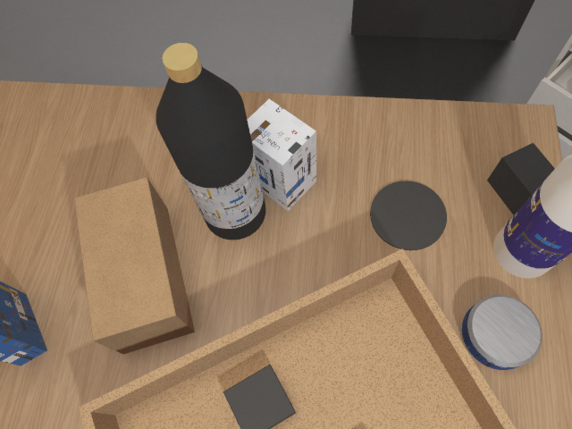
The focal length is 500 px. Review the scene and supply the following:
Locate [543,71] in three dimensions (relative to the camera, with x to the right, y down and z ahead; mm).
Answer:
(874, -486, 1678)

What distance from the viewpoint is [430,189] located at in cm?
69.2

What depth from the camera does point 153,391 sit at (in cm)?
57.6

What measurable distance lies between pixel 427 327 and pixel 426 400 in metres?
0.084

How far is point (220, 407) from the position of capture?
590mm

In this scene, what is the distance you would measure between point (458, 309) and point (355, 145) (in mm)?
273

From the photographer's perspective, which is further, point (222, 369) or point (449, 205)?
point (449, 205)

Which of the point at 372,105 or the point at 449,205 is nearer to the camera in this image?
the point at 449,205

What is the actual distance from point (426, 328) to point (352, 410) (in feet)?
0.430

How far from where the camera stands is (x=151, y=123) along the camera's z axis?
769 millimetres

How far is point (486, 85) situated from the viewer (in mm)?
1666

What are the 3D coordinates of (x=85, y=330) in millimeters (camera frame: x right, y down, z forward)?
(-260, 150, 641)

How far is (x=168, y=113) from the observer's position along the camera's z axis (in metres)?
0.457

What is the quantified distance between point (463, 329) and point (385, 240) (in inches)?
5.77

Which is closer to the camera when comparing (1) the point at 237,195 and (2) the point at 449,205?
(1) the point at 237,195

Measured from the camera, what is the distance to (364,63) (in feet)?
5.684

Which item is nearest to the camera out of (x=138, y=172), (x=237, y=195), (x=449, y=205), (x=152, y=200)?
(x=237, y=195)

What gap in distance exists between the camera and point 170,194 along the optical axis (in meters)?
0.716

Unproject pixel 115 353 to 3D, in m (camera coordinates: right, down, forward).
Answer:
(-0.215, 0.176, 0.626)

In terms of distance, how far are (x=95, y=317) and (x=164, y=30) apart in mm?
1545

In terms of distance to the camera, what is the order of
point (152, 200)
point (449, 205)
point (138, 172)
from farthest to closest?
point (138, 172), point (449, 205), point (152, 200)

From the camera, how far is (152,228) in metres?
0.590

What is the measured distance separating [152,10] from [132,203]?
1.536 m
